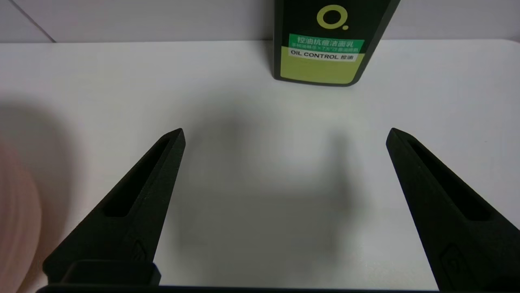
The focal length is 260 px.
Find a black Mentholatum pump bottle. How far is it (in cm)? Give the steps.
Pixel: (329, 31)
Edges: (274, 43), (378, 43)
Apparent size = 378 - 274 = 104 px
Actual size ≈ 6.2 cm
Distance = focal length * actual size / apparent size = 260 * 6.2 / 104 = 15.5 cm
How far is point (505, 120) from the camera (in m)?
0.191
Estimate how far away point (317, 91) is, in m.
0.205
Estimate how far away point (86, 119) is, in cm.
20.3
